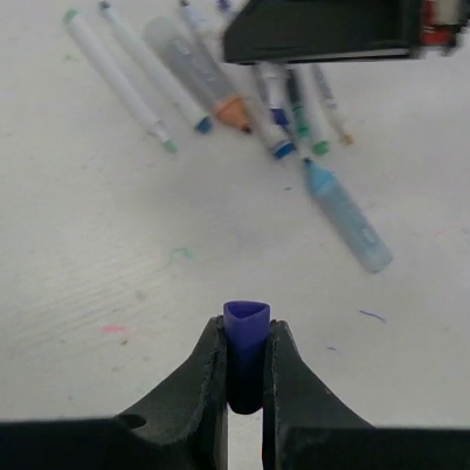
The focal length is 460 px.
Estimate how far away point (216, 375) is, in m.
0.099
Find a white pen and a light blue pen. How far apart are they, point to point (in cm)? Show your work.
White pen: at (77, 27), depth ≈ 29.7 cm
Light blue pen: at (326, 189), depth ≈ 34.0 cm
Gap across the image ≈ 19.6 cm
Depth gap = 34.0 - 29.7 = 4.3 cm
Straight-line distance = √(gap across the image² + depth gap²) = √(19.6² + 4.3²) = 20.1 cm
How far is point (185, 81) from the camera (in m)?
0.318
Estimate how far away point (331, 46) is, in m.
0.173
